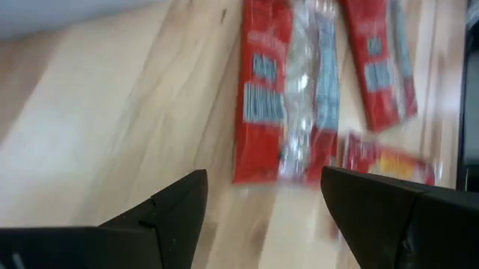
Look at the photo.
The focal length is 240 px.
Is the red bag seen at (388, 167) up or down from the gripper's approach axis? down
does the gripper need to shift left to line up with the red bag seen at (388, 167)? no
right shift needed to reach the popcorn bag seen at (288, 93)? yes
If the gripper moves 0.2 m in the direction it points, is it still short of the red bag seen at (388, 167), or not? no
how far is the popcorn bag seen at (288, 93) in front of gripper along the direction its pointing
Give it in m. 0.11 m
